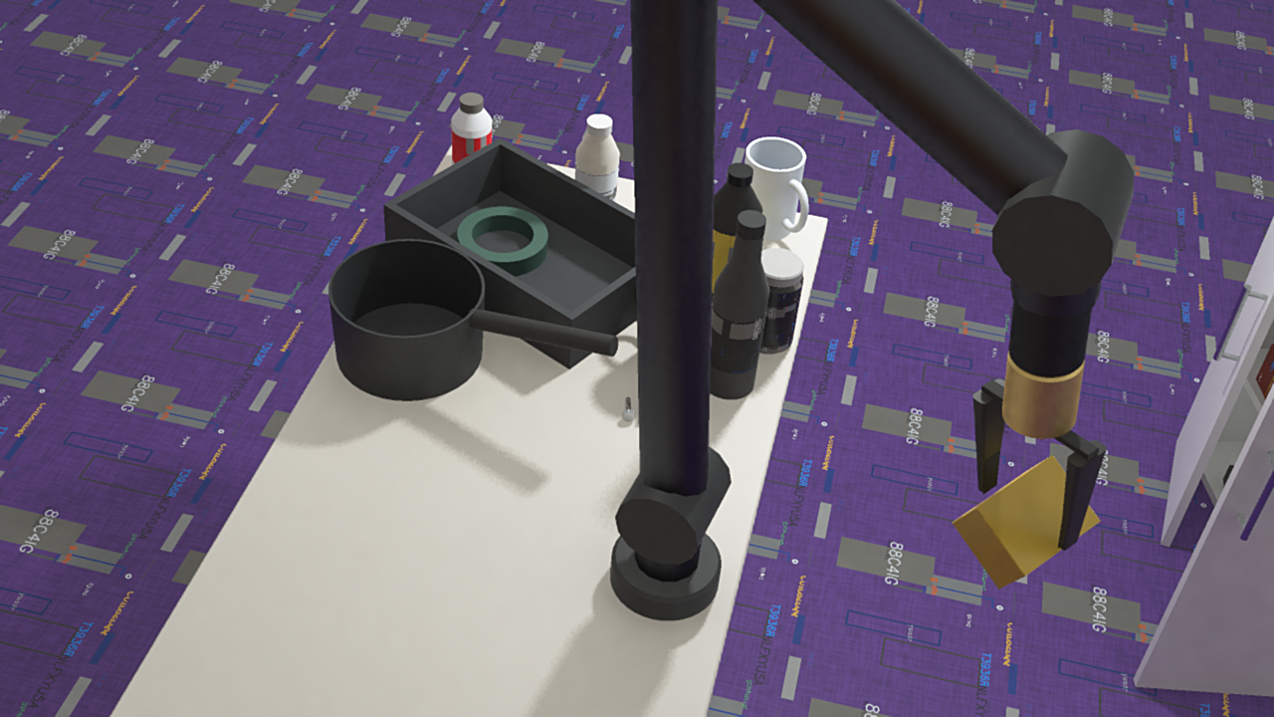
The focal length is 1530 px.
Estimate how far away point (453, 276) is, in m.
1.75
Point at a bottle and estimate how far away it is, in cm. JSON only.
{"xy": [470, 126], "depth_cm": 194.6}
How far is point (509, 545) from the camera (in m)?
1.54
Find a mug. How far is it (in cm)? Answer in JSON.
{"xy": [778, 184], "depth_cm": 188.2}
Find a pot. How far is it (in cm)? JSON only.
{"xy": [422, 305], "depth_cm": 179.5}
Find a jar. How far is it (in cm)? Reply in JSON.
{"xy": [781, 298], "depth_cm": 171.5}
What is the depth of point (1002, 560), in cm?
125.1
